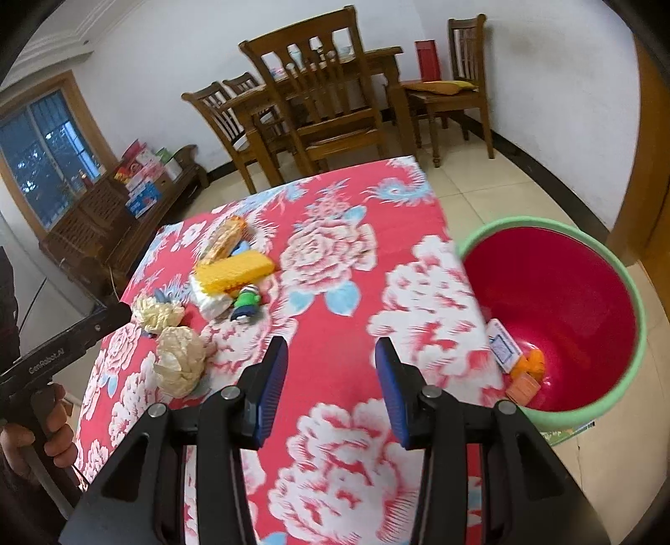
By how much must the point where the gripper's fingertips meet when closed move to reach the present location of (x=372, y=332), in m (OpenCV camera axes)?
(0.031, 0.007, 0.073)

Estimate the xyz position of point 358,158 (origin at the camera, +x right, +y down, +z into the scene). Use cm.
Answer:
(18.2, -84.8, 168.9)

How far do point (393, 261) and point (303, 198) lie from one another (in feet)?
0.664

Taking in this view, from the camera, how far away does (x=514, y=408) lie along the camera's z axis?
0.061 meters

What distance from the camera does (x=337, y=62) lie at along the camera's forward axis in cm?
67.8

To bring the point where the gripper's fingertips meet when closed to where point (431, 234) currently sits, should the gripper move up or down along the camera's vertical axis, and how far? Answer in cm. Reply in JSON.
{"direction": "up", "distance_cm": 8.1}

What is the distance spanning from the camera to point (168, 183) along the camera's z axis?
2.051 metres

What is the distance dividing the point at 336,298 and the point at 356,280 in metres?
0.026

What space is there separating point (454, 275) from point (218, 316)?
0.249 meters

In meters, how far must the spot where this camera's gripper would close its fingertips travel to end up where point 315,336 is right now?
0.090

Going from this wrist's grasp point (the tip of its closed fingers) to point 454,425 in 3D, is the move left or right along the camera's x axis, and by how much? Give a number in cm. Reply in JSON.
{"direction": "right", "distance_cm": 3.4}

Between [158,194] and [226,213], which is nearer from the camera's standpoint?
[226,213]

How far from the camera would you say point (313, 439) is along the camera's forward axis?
0.158 metres

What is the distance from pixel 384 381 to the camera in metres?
0.098

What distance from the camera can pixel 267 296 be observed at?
26.6 cm

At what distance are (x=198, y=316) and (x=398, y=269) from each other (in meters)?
0.235

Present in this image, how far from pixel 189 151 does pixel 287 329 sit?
2.805 m

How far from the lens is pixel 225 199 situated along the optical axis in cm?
203.5

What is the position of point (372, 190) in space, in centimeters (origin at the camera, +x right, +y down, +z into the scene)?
(5.5, -12.2, 34.1)

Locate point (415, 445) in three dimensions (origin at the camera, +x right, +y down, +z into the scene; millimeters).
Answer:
(25, 51, 64)

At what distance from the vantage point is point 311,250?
0.294 m

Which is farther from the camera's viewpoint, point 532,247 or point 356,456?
point 532,247

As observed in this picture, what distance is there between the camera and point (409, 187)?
12.66 inches

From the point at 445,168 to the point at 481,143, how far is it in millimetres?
498

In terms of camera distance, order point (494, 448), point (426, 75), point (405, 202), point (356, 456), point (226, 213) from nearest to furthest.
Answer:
point (494, 448) < point (356, 456) < point (405, 202) < point (226, 213) < point (426, 75)

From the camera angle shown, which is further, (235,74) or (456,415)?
(235,74)

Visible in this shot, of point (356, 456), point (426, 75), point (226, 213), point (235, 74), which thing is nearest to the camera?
point (356, 456)
